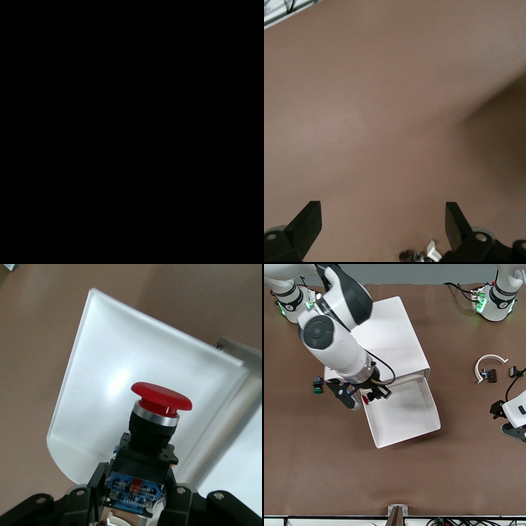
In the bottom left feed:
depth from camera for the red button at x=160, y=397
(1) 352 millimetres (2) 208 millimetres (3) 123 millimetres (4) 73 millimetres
(3) 123 millimetres
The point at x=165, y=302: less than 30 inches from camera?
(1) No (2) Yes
(2) Yes
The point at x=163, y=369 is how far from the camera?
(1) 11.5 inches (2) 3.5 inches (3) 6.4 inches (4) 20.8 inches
(1) 11.5 inches
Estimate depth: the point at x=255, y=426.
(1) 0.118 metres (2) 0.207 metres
(2) 0.207 metres
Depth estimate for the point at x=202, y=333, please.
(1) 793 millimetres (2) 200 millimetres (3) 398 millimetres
(3) 398 millimetres
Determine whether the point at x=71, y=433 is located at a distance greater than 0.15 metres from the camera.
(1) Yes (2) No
(1) Yes
